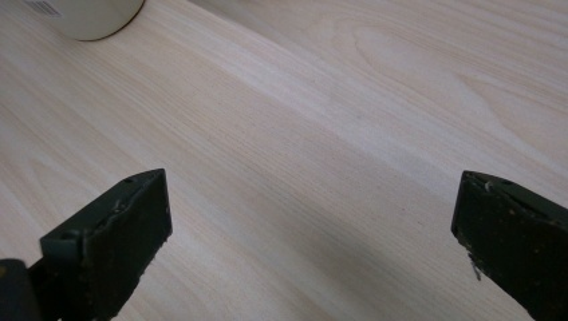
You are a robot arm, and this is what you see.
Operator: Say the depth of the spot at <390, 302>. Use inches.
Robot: about 5.5 inches
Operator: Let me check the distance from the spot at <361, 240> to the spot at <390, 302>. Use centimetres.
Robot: about 3.2 centimetres
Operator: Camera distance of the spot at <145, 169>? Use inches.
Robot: about 7.0 inches
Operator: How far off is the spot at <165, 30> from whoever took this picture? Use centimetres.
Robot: about 20.9 centimetres
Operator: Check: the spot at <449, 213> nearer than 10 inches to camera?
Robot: yes
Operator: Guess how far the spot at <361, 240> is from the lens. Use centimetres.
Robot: about 14.9 centimetres
